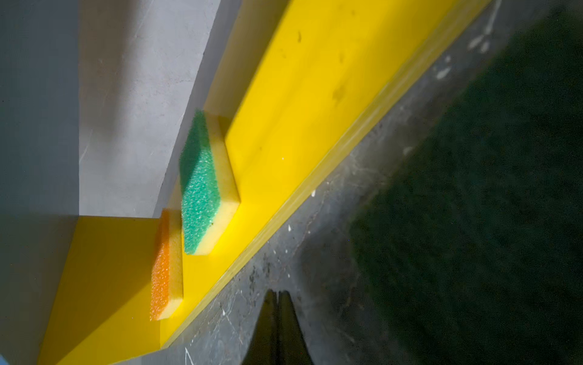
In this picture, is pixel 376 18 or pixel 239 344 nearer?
pixel 376 18

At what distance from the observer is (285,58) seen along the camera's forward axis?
0.419 feet

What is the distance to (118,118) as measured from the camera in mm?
417

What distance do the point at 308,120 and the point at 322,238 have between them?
57mm

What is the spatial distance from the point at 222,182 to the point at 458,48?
5.50 inches

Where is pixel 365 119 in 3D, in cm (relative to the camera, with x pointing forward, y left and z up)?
(8.4, -3.6, 2.4)

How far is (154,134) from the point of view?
462mm

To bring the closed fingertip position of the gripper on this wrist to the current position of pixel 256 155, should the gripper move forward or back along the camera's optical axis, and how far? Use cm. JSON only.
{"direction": "forward", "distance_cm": 4.7}

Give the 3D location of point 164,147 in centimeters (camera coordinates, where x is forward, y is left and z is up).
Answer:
(49.3, 27.5, 7.9)

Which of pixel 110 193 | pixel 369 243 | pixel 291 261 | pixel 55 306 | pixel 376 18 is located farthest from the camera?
pixel 110 193

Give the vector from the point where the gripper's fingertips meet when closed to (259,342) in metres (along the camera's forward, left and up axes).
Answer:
(-0.032, 0.005, 0.005)

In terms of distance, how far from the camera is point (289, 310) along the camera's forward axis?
0.076 m

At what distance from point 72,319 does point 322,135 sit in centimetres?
36.7

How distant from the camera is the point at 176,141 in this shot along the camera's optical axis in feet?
1.504

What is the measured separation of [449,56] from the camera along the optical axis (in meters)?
0.070

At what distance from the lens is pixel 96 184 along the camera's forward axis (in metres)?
0.506

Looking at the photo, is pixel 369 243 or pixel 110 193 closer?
pixel 369 243

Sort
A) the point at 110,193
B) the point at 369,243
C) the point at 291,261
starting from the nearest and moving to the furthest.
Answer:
the point at 369,243, the point at 291,261, the point at 110,193

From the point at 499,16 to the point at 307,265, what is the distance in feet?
0.364

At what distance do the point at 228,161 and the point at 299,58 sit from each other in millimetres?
90

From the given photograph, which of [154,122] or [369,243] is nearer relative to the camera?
[369,243]

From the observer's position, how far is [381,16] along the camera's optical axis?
80 mm

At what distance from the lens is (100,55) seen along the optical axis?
0.342m

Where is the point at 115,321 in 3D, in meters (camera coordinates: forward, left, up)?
(0.276, 0.220, -0.176)

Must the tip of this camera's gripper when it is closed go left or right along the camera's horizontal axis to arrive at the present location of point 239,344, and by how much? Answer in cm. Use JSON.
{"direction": "left", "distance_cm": 2.7}

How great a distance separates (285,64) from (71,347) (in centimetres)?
37.2

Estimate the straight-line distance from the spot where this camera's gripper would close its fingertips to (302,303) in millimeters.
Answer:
21
